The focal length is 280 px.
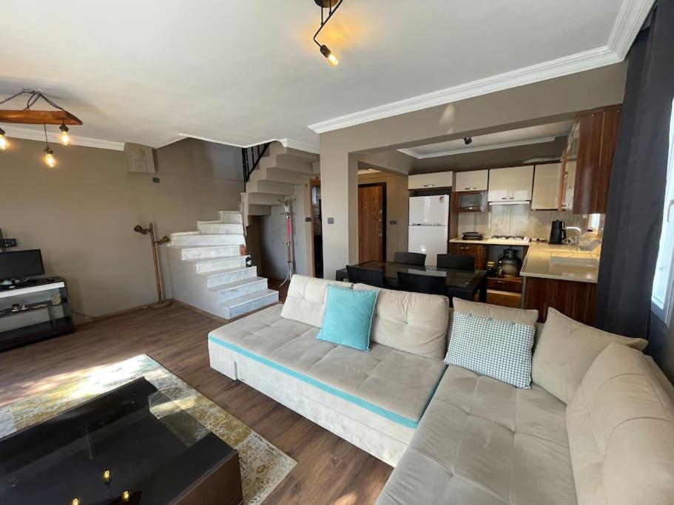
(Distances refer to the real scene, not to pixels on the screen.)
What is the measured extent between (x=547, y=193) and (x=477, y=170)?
1108 millimetres

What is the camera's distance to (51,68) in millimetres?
2039

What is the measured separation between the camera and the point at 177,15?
5.05 feet

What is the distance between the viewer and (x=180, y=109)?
2.94 m

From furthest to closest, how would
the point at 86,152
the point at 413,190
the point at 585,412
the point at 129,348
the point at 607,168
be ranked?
the point at 413,190, the point at 86,152, the point at 129,348, the point at 607,168, the point at 585,412

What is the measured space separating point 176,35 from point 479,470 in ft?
9.12

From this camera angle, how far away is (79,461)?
140 cm

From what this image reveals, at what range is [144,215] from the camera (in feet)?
14.9

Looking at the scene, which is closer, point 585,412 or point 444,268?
point 585,412

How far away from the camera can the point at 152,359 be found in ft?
9.52

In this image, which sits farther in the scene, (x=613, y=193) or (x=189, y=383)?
(x=189, y=383)

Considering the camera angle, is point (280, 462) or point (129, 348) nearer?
point (280, 462)

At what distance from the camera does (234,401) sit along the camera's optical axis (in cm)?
222

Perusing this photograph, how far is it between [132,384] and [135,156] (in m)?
3.69

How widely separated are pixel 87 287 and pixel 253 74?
3990mm

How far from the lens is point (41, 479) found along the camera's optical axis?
4.29 feet

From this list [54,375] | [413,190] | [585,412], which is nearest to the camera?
[585,412]

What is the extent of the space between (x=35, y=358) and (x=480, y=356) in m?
4.39

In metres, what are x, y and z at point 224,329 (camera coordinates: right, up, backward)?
(-1.02, -0.69, -2.50)

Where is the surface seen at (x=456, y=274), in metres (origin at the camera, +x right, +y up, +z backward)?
(1.30, -0.24, -3.01)

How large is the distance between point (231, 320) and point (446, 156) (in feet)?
15.9

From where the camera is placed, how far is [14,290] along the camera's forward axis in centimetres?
316

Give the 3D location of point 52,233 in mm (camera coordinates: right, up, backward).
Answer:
(-3836, 259, -3723)
